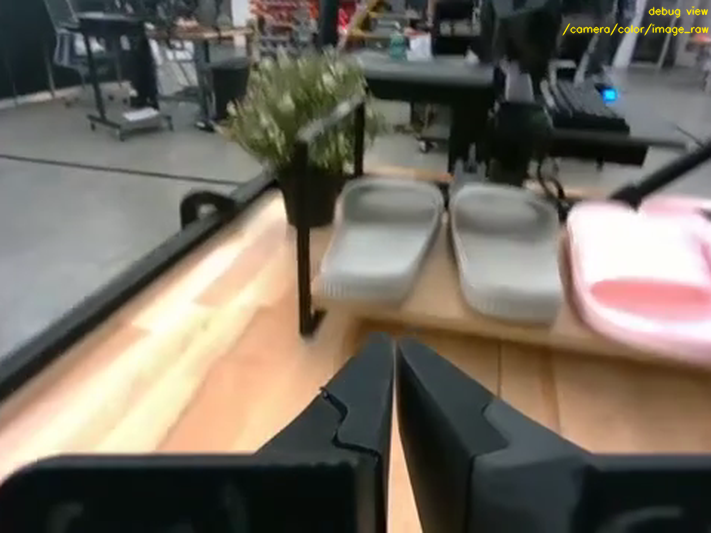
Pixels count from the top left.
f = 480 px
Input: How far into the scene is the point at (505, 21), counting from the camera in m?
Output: In this image, the depth of the point at (505, 21) is roughly 0.42 meters.
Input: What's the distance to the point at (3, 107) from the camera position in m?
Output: The range from the camera to the point at (3, 107) is 4.80 meters.
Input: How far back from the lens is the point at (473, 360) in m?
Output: The point at (473, 360) sits 0.41 meters from the camera.
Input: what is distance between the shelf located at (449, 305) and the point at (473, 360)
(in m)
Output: Taking depth into account, the shelf located at (449, 305) and the point at (473, 360) are 0.05 meters apart.
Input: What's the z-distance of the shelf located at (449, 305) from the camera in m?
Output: The estimated depth of the shelf located at (449, 305) from the camera is 0.41 meters.
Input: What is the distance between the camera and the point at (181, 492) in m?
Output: From the viewpoint of this photo, the point at (181, 492) is 0.03 meters away.
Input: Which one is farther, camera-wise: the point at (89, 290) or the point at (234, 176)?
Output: Ranking the point at (89, 290) and the point at (234, 176) by depth, the farther comes out as the point at (234, 176).
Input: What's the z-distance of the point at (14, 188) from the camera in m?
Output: Along the camera's viewing axis, the point at (14, 188) is 2.98 meters out.
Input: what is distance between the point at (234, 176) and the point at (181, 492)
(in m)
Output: The real-world distance between the point at (234, 176) and the point at (181, 492) is approximately 3.40 meters.
